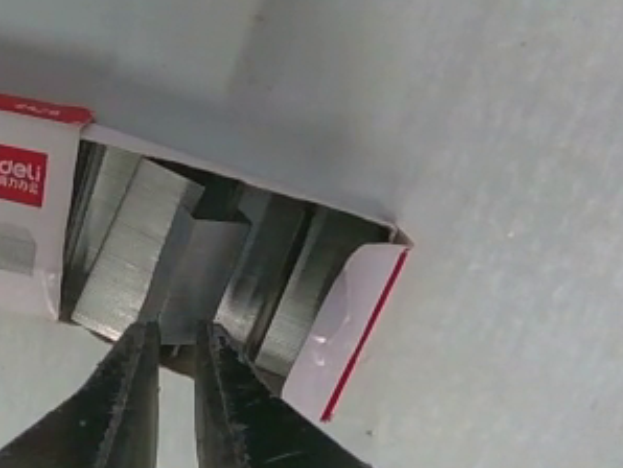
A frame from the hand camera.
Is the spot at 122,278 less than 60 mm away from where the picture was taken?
nope
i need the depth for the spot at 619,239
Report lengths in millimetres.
147 mm
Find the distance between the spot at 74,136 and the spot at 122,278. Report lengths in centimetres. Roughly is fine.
3 cm
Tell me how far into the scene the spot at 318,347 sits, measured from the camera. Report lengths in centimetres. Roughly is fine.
15 cm
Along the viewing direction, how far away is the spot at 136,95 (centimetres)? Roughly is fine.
14 cm
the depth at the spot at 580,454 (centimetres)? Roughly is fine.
16 cm
